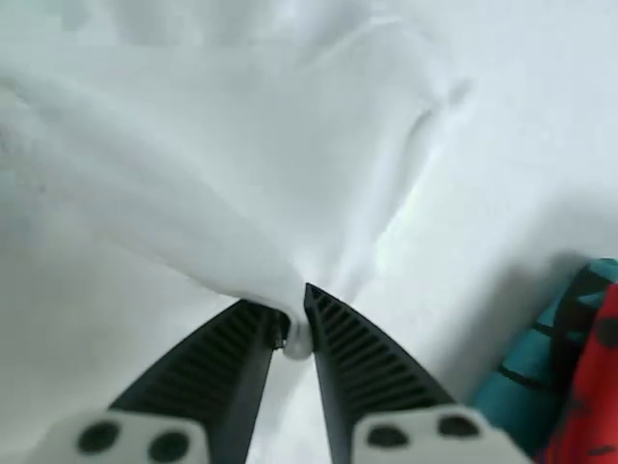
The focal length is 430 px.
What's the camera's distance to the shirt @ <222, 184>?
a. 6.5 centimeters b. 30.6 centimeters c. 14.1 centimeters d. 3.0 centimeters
c.
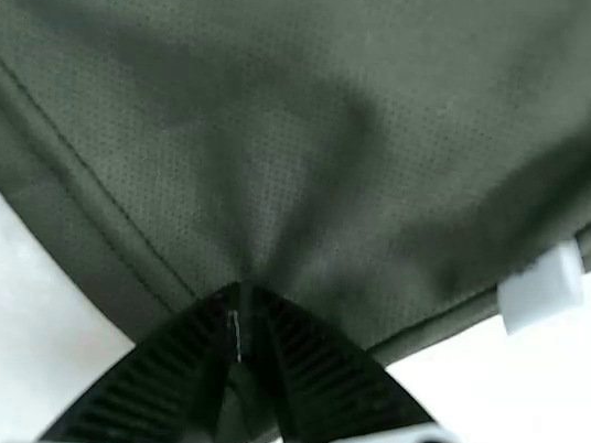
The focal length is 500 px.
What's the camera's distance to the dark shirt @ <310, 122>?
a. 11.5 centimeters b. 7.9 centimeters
a.
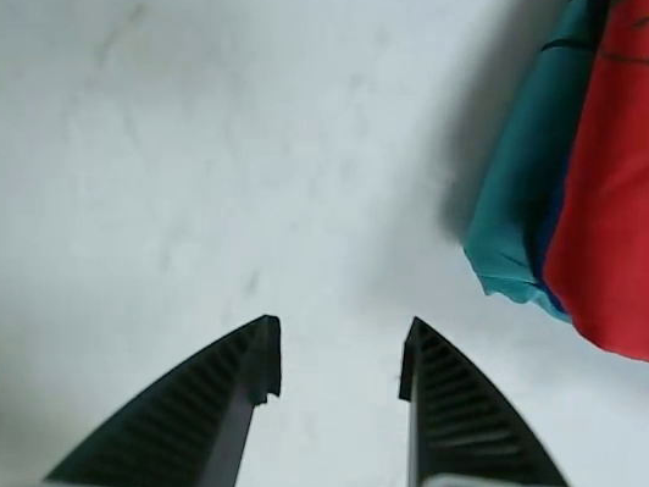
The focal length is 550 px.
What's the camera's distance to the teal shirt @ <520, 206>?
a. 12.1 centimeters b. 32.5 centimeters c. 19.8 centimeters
c.
